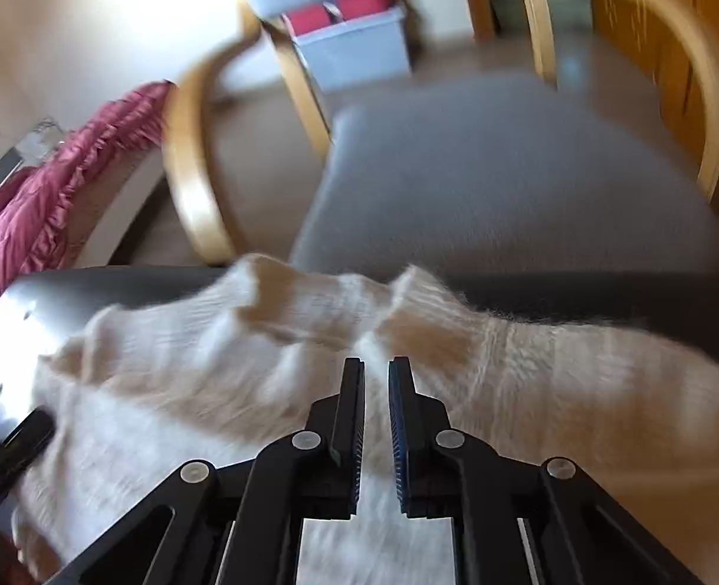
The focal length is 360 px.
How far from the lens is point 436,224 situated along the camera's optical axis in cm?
31.6

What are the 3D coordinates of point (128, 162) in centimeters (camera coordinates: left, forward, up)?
(95.2, 119.4, 51.9)

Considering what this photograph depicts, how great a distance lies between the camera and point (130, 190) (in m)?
1.23

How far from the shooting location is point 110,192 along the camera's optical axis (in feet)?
3.65

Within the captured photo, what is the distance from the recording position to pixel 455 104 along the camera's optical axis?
1.426 ft

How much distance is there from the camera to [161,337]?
195mm

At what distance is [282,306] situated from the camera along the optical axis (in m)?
0.19

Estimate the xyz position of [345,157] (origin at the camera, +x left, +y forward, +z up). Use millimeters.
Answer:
(18, 432, 169)

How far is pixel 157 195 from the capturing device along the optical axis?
4.908 ft

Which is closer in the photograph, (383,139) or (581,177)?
(581,177)

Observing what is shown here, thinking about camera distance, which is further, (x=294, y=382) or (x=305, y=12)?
(x=305, y=12)

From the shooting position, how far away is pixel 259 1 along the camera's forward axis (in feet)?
1.24

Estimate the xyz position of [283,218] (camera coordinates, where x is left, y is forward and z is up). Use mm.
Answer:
(252, 1160, 244)

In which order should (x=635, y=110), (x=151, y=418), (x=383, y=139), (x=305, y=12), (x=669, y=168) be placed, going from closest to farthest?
(x=151, y=418), (x=669, y=168), (x=383, y=139), (x=635, y=110), (x=305, y=12)

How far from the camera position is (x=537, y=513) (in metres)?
0.06

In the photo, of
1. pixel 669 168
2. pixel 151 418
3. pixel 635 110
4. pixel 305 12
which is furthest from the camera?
pixel 305 12

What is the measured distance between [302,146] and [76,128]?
2.35m

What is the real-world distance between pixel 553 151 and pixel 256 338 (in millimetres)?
347

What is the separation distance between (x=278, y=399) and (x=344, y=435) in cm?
7.7

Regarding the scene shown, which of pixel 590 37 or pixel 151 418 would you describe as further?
pixel 590 37

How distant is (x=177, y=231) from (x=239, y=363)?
135.7 cm

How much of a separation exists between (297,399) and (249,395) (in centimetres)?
2.5

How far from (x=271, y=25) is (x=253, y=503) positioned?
1.856 ft
